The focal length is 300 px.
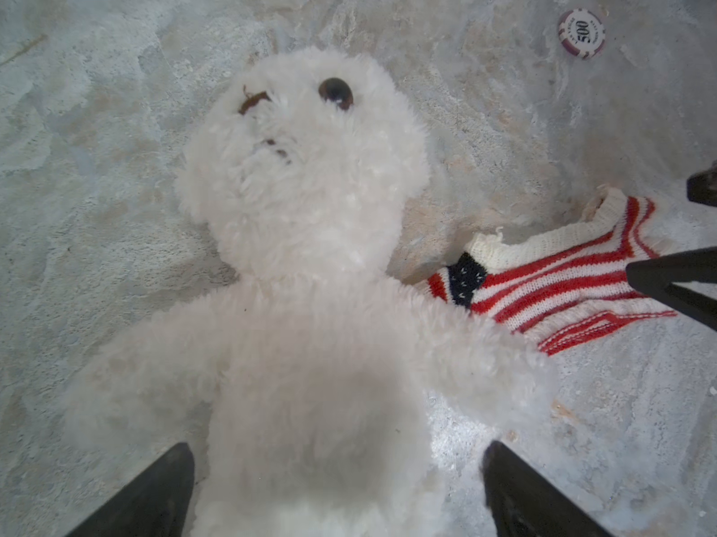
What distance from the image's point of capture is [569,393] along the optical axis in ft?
0.74

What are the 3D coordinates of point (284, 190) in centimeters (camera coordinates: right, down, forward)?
(-3.4, -3.3, 13.6)

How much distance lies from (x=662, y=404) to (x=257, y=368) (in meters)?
0.30

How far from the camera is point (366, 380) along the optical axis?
0.13m

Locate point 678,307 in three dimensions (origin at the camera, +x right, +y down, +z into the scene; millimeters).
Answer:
(147, 17, 149)

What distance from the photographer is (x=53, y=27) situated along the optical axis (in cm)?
20.3

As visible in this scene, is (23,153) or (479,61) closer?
(23,153)

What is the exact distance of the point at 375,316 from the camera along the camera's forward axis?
0.14 meters

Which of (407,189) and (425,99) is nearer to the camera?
(407,189)

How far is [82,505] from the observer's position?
0.522ft

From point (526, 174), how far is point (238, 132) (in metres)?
0.21

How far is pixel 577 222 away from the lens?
24.5 centimetres

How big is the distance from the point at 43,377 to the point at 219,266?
12.0cm

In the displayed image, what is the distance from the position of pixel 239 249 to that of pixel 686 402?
0.34 meters

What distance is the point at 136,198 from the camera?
0.636 feet

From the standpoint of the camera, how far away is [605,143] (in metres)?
0.27

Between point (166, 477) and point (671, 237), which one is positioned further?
point (671, 237)

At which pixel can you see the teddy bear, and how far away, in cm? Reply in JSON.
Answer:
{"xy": [308, 287], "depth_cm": 13.4}
